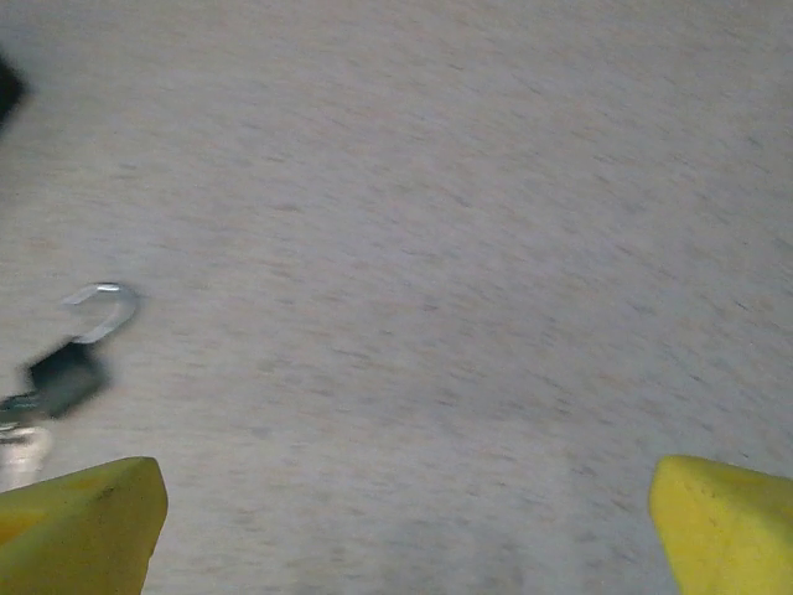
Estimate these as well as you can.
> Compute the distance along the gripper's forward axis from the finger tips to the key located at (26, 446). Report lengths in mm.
101 millimeters
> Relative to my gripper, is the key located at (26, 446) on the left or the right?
left
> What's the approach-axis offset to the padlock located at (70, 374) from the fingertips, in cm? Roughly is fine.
12 centimeters
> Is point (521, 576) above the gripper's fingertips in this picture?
no
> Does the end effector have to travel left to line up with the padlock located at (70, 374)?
yes
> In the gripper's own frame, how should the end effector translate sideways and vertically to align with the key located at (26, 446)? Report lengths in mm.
left: 174 millimeters and down: 86 millimeters
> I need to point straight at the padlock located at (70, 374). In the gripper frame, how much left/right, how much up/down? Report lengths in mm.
left: 160 millimeters and down: 62 millimeters
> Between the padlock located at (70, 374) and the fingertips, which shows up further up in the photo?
the padlock located at (70, 374)
